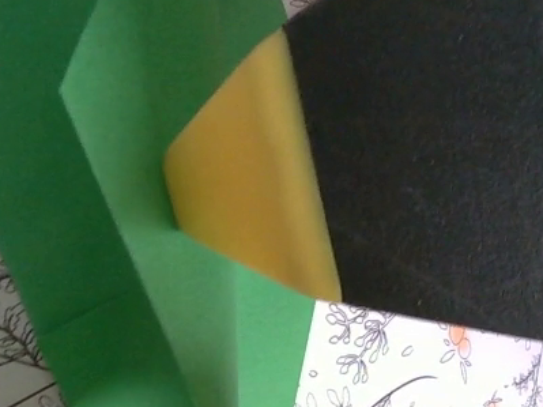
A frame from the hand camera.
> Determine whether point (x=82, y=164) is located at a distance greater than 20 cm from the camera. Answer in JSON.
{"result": false}
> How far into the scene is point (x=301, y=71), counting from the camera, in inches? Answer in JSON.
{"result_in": 3}
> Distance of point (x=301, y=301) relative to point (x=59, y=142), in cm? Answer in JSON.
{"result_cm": 8}
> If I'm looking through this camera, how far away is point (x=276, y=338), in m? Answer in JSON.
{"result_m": 0.15}
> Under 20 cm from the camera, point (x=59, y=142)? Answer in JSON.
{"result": true}
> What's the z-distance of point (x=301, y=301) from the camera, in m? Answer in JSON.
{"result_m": 0.16}
